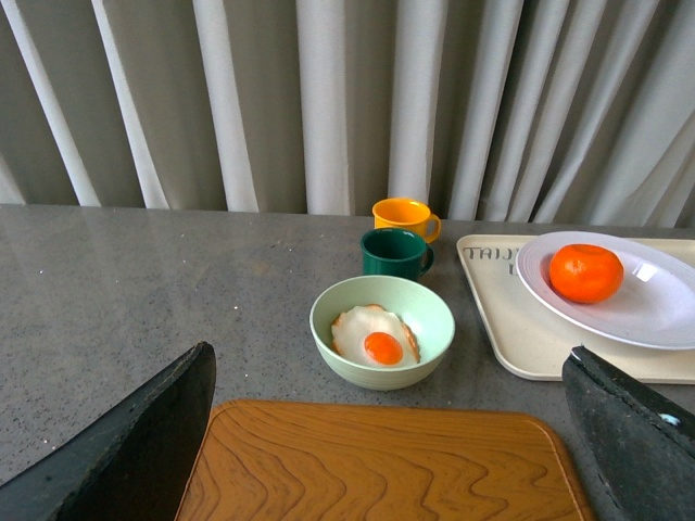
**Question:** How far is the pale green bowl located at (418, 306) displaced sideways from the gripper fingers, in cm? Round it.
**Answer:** 6 cm right.

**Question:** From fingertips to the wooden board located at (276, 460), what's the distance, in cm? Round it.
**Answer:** 26 cm.

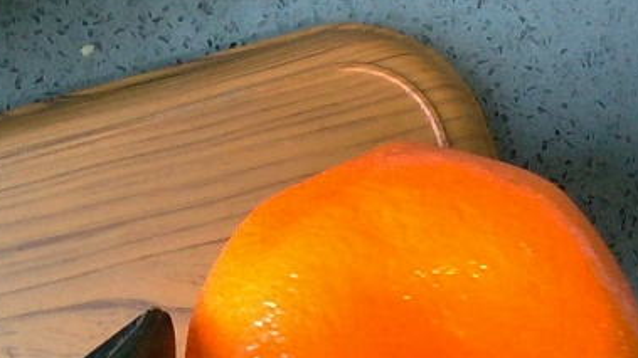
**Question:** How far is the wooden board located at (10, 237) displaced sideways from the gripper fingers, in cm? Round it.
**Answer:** 9 cm left.

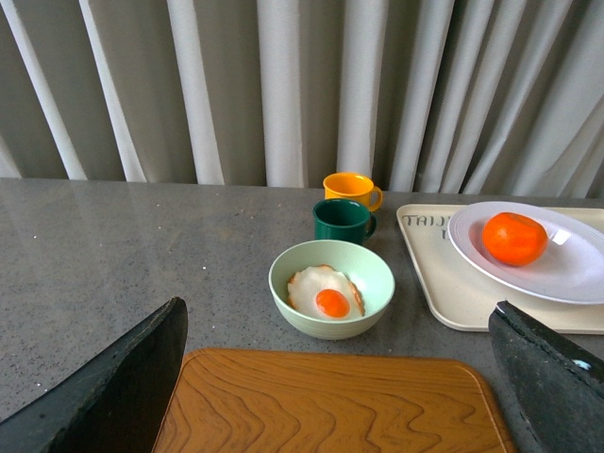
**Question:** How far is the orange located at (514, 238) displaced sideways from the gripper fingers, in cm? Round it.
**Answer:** 26 cm right.

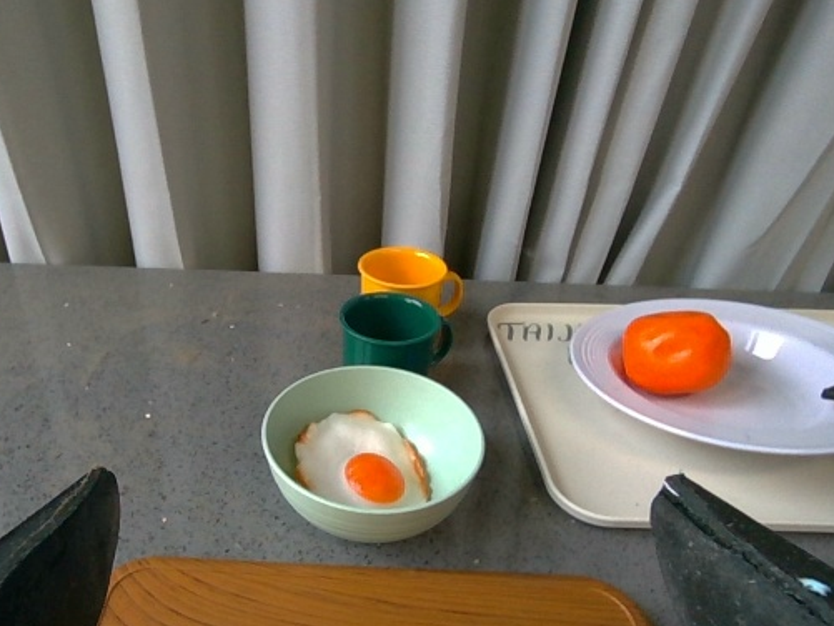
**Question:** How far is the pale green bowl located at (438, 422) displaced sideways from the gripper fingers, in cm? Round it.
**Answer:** 7 cm right.

